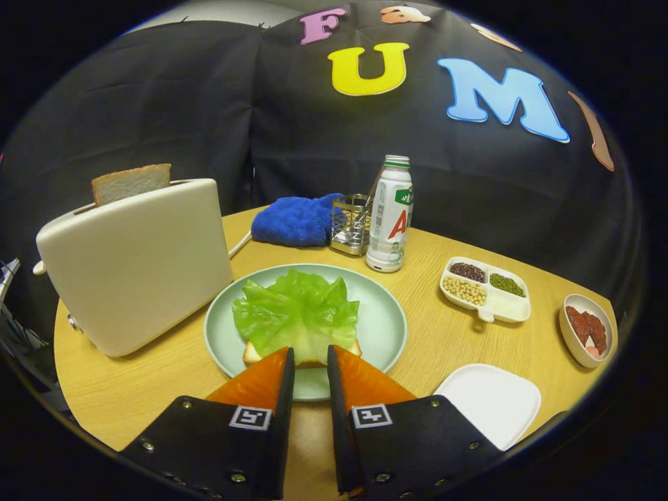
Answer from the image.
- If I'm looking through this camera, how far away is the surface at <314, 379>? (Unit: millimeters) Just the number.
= 150
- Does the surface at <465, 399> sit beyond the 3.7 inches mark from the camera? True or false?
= True
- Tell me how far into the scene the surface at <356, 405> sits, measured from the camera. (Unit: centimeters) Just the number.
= 7.4
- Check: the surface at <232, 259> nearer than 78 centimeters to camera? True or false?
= True
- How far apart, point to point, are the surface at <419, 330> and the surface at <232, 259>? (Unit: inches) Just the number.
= 12.6
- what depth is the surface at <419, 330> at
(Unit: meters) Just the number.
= 0.235
